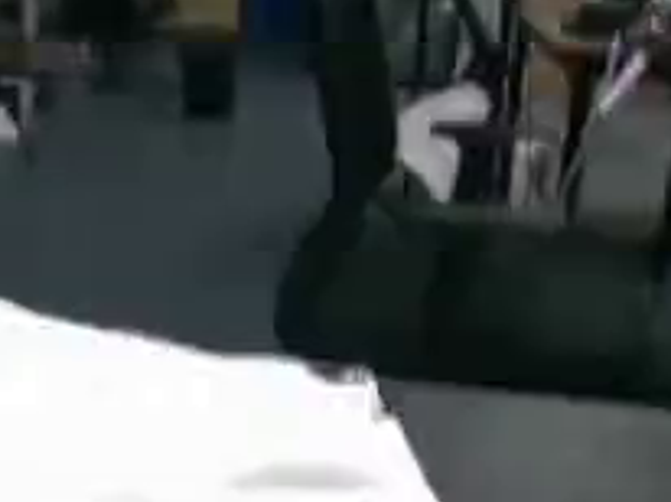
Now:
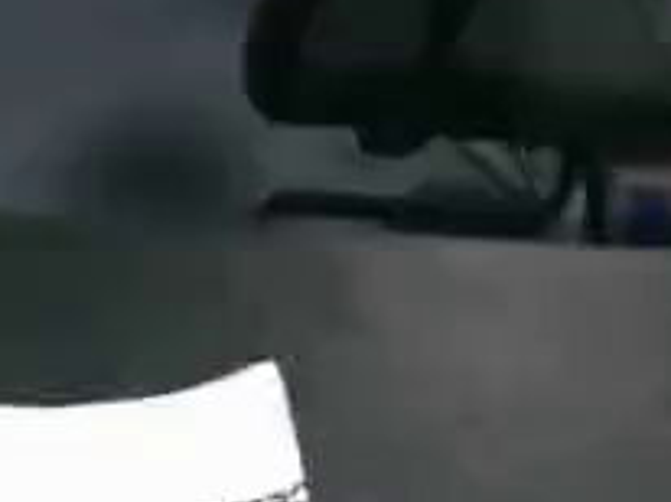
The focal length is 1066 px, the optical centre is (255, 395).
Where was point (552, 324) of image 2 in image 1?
[455, 434]
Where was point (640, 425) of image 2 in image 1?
[505, 494]
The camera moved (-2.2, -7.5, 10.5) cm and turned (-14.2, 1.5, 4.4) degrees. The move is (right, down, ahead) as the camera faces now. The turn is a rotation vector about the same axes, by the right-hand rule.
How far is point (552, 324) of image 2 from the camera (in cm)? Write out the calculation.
In image 1: (455, 434)
Lens distortion: small
With the camera's turn undone = (455, 434) rotated by (14.2, -1.5, -4.4) degrees = (423, 152)
Shift in y = 152 - 324 = -172 px
Pixels from centre = 152 - 395 = -243 px
Depth = (focal length * move down - pixels from centre * move ahead) / shift = (1066 * (-7.5) - (-243) * 10.5) / (-172) = (-7995 - (-2551.5)) / (-172) = -5443.5 / (-172) = 31.6 cm
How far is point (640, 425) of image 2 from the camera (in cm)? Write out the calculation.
In image 1: (505, 494)
Lens distortion: small
With the camera's turn undone = (505, 494) rotated by (14.2, -1.5, -4.4) degrees = (475, 210)
Shift in y = 210 - 425 = -215 px
Pixels from centre = 210 - 395 = -185 px
Depth = (focal length * move down - pixels from centre * move ahead) / shift = (1066 * (-7.5) - (-185) * 10.5) / (-215) = (-7995 - (-1942.5)) / (-215) = -6052.5 / (-215) = 28.2 cm
